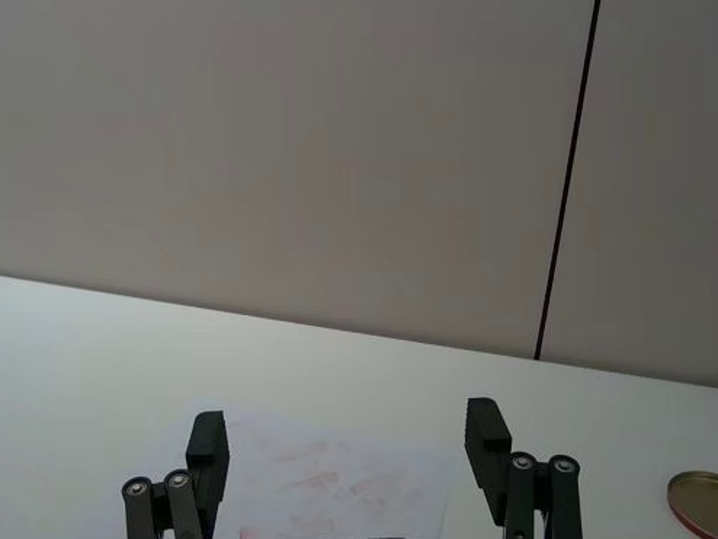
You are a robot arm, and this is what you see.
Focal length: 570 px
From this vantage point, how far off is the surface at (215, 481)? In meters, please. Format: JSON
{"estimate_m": 0.145}
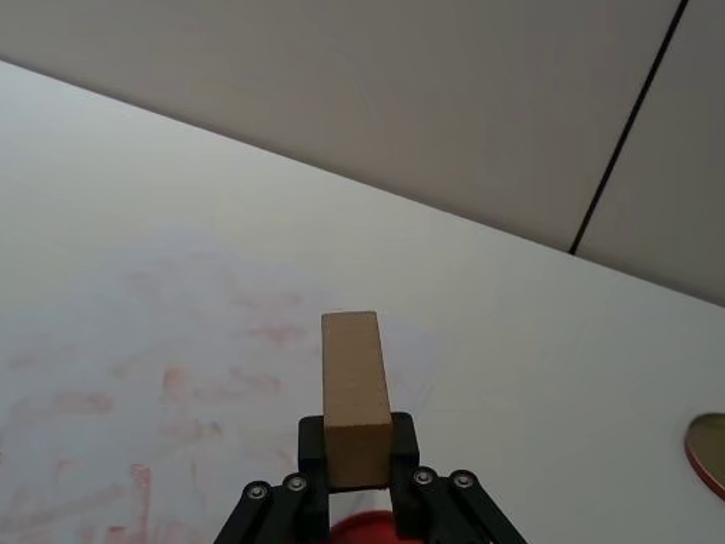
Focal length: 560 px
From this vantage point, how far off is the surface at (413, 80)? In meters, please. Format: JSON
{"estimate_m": 0.471}
